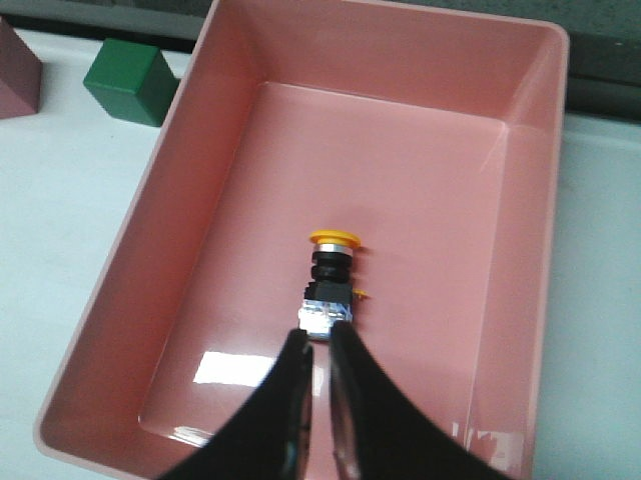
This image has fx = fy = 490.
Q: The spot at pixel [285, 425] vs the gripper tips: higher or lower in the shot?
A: lower
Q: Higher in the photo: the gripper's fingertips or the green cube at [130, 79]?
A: the green cube at [130, 79]
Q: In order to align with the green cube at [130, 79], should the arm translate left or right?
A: left
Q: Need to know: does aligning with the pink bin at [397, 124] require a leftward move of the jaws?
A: no
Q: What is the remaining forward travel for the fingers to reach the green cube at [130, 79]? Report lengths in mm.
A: about 301 millimeters
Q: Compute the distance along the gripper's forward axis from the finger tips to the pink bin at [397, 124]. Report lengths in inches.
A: about 12.3 inches
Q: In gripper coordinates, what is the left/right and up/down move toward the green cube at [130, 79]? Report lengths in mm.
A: left: 146 millimeters; up: 46 millimeters
